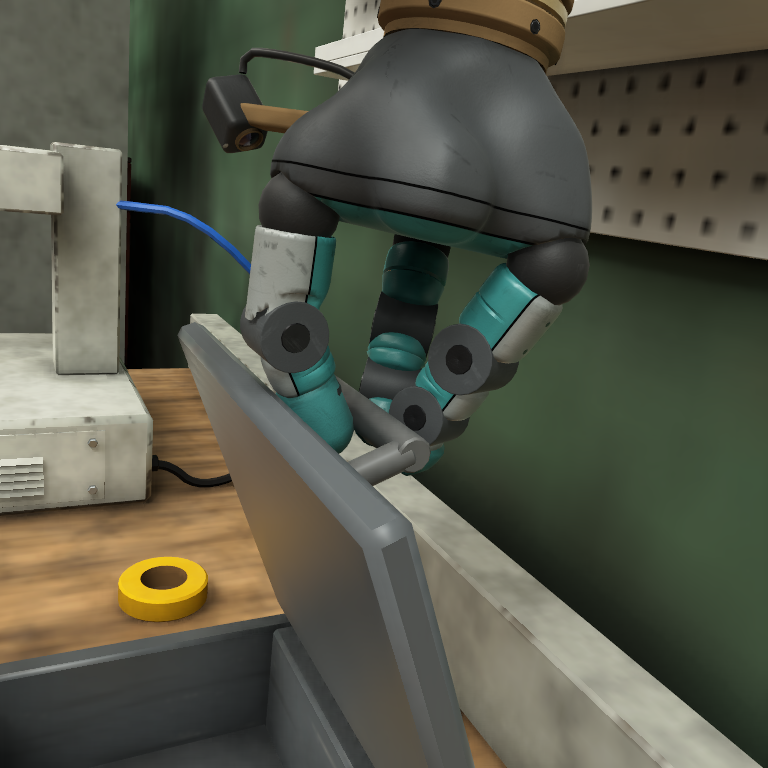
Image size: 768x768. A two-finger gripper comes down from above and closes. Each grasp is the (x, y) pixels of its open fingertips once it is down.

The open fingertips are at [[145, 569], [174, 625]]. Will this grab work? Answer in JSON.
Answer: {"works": true}

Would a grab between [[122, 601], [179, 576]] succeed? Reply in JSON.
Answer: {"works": false, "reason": "too_narrow"}

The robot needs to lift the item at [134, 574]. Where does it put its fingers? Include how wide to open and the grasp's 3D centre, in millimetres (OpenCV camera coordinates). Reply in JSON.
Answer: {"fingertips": [[105, 597], [218, 592]], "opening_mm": 90, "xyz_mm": [-185, 177, 603]}

